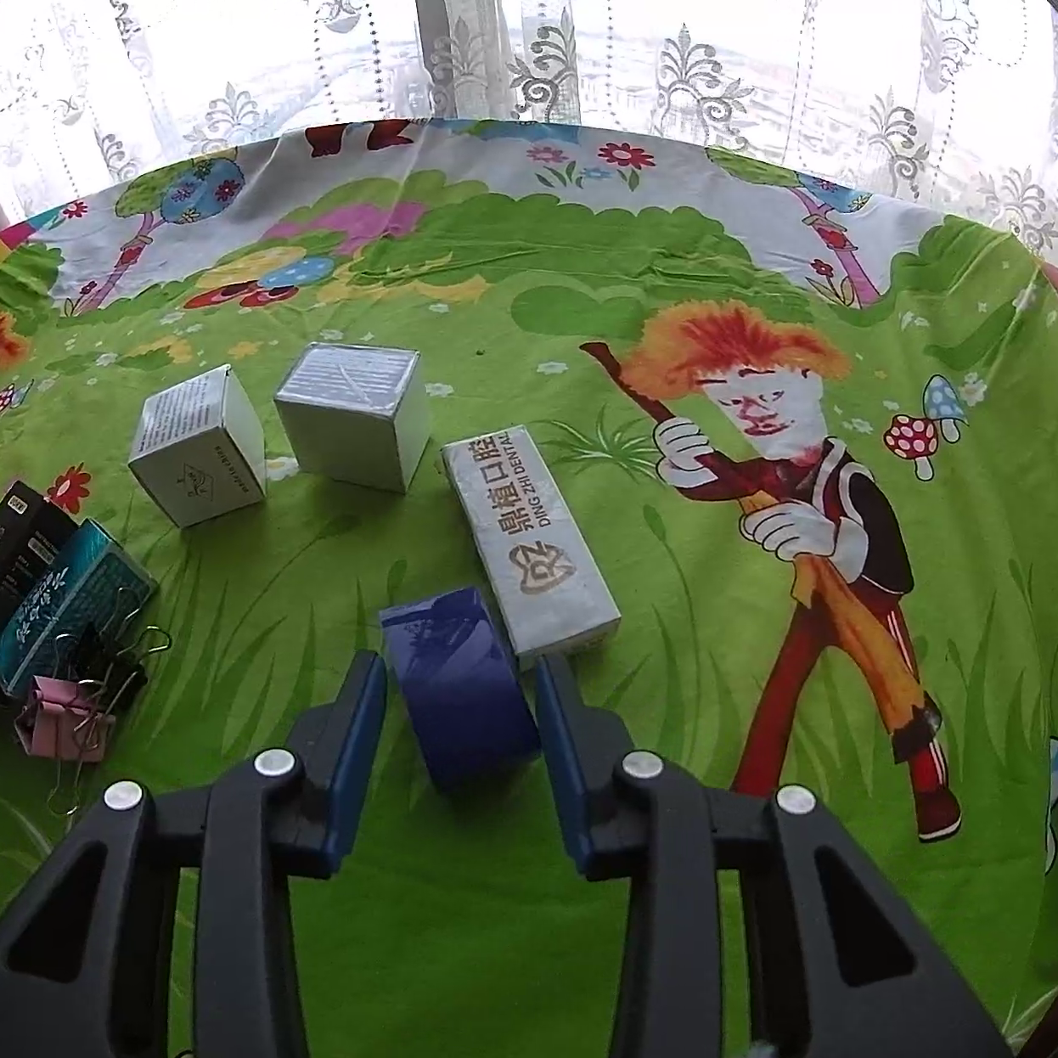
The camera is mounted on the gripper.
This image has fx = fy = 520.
When you look at this photo, can you tell me which of the two, the small dark blue box @ (451, 661) or the green cartoon cloth, is positioned farther away from the camera that took it? -> the green cartoon cloth
Would you mind estimating how wide the small dark blue box @ (451, 661) is in millimeters? -> about 26 mm
So how far away from us is the teal box @ (92, 584) in this picture in millimeters? -> about 142 mm
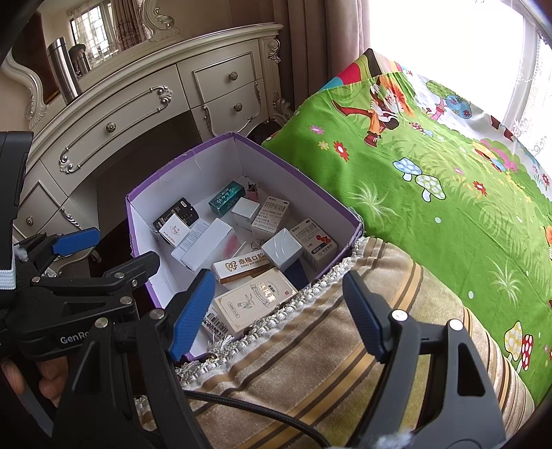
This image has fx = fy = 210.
Would you mind estimating how wide the plain box @ (282, 250) is in millimeters? -> about 46 mm
So how far away from us is the plain box @ (282, 250) in this picture in millimeters? -> about 281 mm
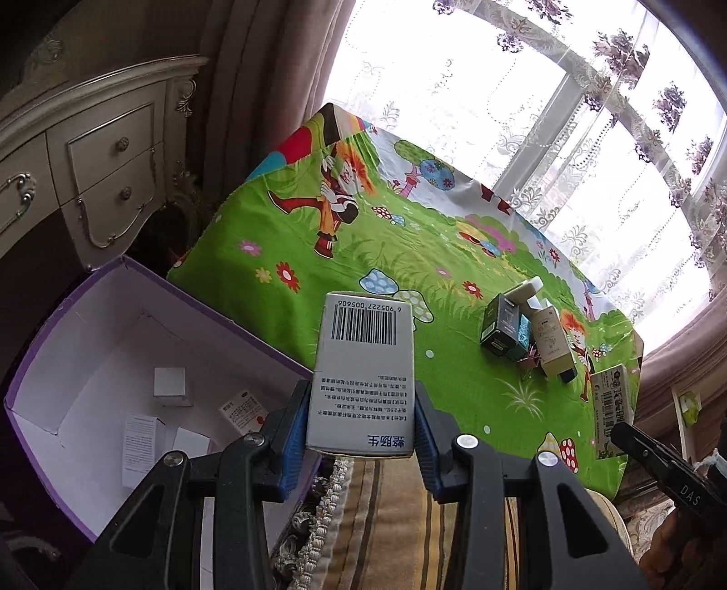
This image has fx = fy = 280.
Would you mind estimating how wide the white barcode box @ (362, 396) is in millimeters? -> about 38 mm
So how far away from us is the white barcode box @ (362, 396) in this picture in millimeters? -> about 100 mm
